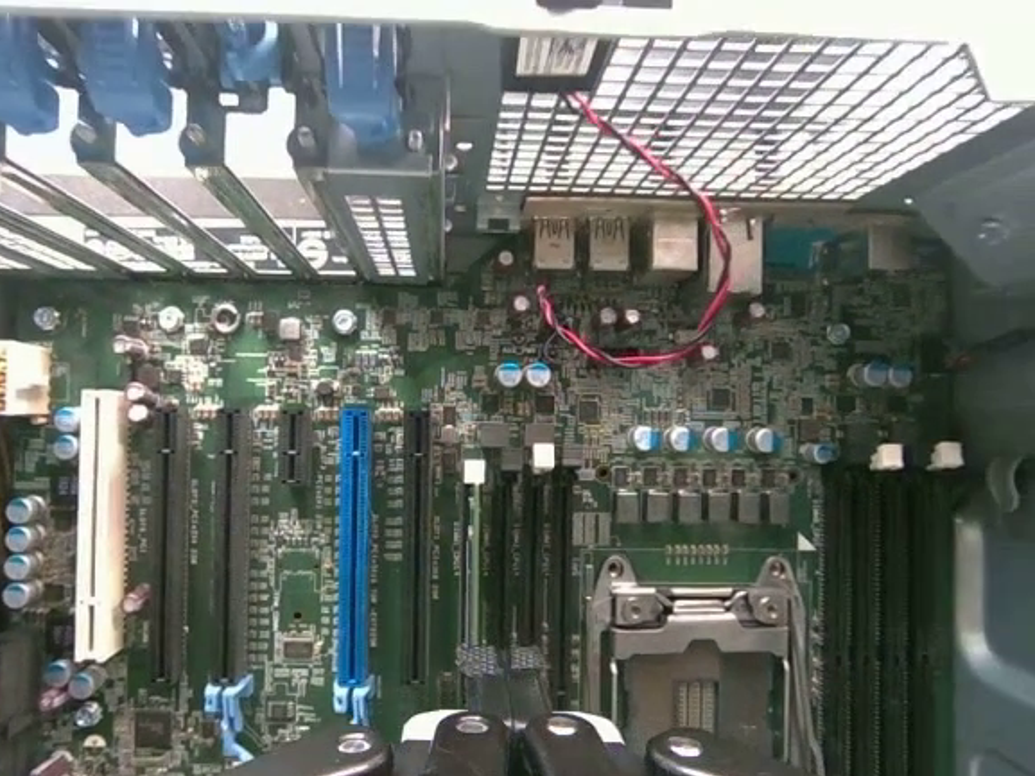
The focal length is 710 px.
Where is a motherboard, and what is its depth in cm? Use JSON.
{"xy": [386, 493], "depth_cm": 23.9}
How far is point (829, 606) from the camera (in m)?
0.241
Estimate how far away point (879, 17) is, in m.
0.093
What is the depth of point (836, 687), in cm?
24.0
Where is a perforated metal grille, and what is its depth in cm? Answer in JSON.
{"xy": [757, 117], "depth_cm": 15.3}
